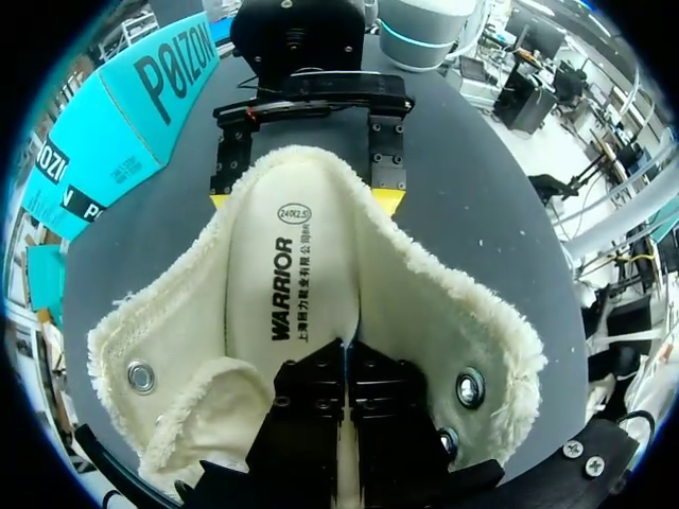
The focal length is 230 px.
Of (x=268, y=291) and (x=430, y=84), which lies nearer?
(x=268, y=291)

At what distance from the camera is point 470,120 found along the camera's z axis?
0.207m

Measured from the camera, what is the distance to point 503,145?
0.637 feet

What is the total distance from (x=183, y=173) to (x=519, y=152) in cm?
204.3

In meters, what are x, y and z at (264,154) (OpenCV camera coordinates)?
(-0.068, -0.091, 0.169)

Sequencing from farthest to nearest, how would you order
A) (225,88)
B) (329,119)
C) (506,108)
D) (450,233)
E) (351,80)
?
(506,108) → (225,88) → (329,119) → (450,233) → (351,80)

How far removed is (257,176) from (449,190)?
0.469 feet

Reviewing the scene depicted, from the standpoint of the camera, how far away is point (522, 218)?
0.521 feet

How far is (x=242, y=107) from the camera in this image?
11.1 cm

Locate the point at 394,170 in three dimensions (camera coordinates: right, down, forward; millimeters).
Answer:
(28, -51, 119)

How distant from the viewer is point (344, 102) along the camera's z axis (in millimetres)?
111

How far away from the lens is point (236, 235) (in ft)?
0.330

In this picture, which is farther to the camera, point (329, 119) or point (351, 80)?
point (329, 119)

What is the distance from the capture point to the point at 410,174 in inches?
6.52

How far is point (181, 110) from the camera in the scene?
197mm

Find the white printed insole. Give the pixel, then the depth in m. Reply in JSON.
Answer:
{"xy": [288, 287], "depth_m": 0.105}

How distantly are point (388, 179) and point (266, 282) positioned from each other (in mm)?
85

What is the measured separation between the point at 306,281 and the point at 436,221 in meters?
0.104
